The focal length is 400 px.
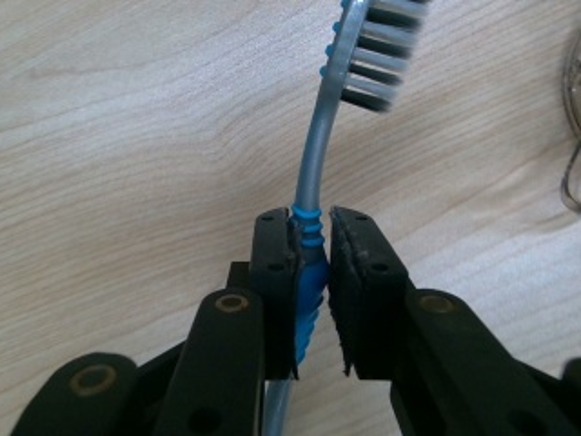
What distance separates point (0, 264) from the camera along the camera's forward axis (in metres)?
0.14

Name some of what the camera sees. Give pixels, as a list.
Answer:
- toothbrush (313,155)

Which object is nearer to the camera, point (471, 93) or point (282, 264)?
point (282, 264)

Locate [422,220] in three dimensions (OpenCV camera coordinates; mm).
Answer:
(47, 1, 142)

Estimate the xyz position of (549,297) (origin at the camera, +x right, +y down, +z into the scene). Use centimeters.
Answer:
(9.3, 2.8, 14.5)

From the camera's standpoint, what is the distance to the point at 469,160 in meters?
0.14

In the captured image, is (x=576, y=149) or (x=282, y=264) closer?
(x=282, y=264)

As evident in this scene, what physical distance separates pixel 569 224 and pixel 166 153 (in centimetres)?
14.6

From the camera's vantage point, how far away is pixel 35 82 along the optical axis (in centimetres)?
13.7

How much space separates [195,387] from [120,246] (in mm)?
101

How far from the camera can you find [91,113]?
138 millimetres

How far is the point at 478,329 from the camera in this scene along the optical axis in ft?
0.22

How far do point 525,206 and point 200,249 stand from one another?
117 millimetres

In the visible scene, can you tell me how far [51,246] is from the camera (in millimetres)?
139

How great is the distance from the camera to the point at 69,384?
2.14 inches

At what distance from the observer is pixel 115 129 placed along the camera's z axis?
13.8 cm

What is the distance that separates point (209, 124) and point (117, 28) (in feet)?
0.16
